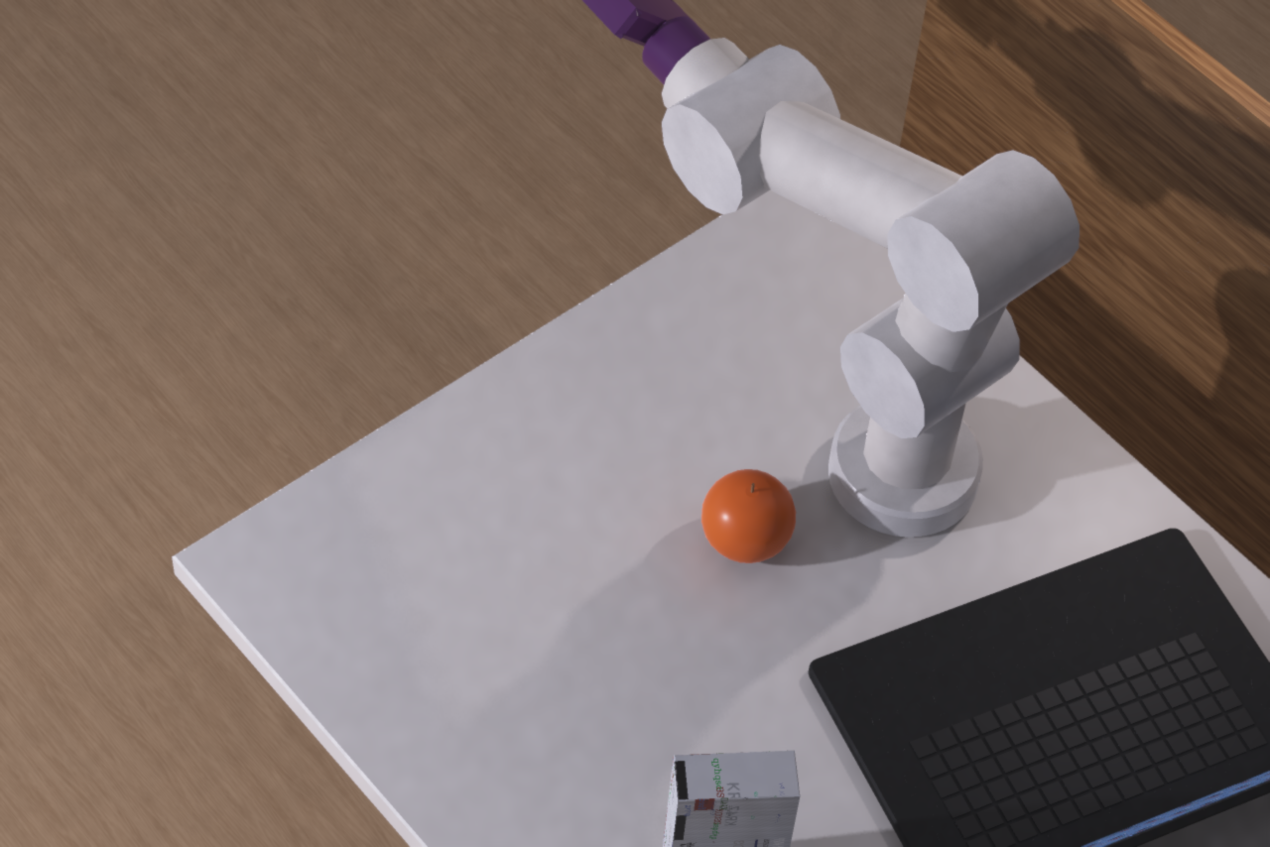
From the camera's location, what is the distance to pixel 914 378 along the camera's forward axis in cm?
214.2

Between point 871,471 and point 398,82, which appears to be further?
point 398,82

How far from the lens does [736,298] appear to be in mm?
2452

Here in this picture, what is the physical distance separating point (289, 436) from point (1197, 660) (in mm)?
1503

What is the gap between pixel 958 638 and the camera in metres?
2.240

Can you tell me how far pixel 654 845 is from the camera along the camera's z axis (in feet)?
6.992

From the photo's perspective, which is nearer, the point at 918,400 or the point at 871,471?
the point at 918,400

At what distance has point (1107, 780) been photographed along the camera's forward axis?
2.169 metres

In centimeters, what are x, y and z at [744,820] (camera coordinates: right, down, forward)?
(7.9, 28.8, 200.8)

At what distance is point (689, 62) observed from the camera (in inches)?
86.48

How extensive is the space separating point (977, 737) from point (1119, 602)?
0.181 metres

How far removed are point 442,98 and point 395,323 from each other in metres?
0.394

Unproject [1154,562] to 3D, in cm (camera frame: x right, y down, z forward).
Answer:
(43.0, 11.5, 229.3)

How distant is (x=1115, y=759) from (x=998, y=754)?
0.303ft

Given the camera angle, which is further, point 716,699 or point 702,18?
point 702,18

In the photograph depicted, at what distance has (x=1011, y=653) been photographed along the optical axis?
2.234 m

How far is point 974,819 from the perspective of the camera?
2.143 metres

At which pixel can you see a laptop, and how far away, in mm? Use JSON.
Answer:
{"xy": [1062, 707], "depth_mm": 2206}
